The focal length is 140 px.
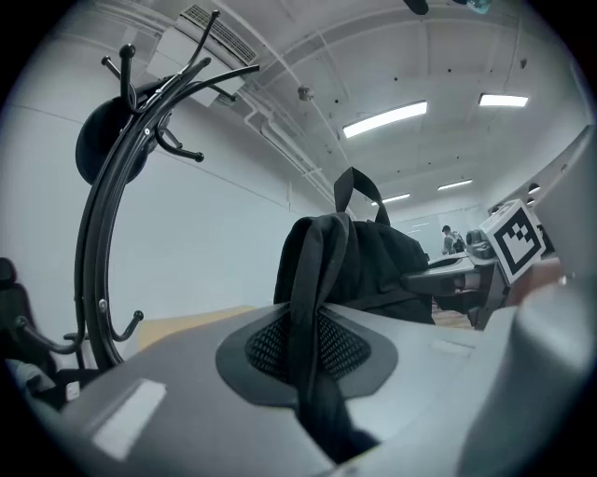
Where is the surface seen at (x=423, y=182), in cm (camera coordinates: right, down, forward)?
(377.8, -161.8, 332.2)

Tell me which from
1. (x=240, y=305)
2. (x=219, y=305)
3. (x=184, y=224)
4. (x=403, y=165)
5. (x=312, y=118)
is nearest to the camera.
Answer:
(x=184, y=224)

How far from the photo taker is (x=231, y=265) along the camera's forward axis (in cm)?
134.1

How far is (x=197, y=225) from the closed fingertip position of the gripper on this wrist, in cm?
136.1

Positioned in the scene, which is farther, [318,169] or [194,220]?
[318,169]

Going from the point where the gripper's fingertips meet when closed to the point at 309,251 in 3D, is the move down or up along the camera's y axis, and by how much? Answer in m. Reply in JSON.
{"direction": "up", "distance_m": 0.042}

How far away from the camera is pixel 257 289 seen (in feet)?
5.11

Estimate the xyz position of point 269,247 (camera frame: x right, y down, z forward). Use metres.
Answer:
(-0.397, 0.159, 1.821)

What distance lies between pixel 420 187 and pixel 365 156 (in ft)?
7.27

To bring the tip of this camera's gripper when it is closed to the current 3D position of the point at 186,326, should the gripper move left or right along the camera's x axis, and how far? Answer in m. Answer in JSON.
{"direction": "left", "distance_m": 0.772}

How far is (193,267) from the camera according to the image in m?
1.02

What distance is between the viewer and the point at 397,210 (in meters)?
3.93

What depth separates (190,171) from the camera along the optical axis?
3.524 ft

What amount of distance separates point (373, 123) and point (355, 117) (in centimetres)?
89.1

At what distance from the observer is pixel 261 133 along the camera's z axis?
1.47m

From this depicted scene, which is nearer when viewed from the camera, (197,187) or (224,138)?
(197,187)

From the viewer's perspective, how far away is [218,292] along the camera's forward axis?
1.17m

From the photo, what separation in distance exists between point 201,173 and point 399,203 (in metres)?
4.95

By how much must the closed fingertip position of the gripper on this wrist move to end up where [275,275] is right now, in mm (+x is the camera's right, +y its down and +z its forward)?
(-327, 485, 1728)

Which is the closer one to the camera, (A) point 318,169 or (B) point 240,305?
(B) point 240,305

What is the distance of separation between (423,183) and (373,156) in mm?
2023

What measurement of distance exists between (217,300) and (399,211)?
4974 millimetres

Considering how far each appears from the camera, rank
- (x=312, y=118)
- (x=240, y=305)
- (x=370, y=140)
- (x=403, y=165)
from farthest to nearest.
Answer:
(x=403, y=165) > (x=370, y=140) > (x=312, y=118) > (x=240, y=305)

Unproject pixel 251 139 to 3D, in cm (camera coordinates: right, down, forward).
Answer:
(-69.8, -140.0, 176.8)

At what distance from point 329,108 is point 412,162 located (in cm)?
272.8

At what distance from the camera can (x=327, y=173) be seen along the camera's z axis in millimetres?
3242

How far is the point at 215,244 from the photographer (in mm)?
1236
